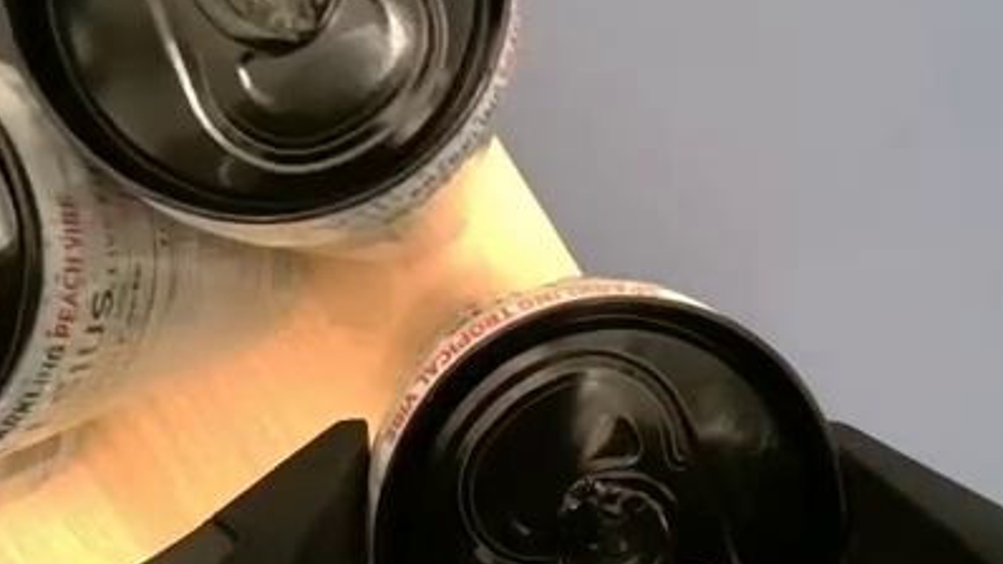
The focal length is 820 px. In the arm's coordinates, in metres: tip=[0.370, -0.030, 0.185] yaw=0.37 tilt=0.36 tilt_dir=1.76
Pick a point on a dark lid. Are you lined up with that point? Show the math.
Dark lid: pixel (606, 507)
Where the gripper would land: (608, 464)
Gap right in the image ≈ -0.002 m
Gap up in the image ≈ -0.002 m
Image right, in the arm's axes = (cos(yaw), sin(yaw)) = (cos(0.37), sin(0.37)) = (0.932, 0.362)
Image up, in the arm's axes = (-sin(yaw), cos(yaw)) = (-0.362, 0.932)
Move = gap right × image right + gap up × image up = -0.002 × (0.932, 0.362) + (-0.002) × (-0.362, 0.932) = (-0.001, -0.003) m
Target = tip + move = (0.370, -0.030) + (-0.001, -0.003) = (0.369, -0.033) m
Length of the move = √((-0.001)² + (-0.003)²) = 0.003 m
Lined up (within 0.02 m)? 0.003 < 0.02, so yes
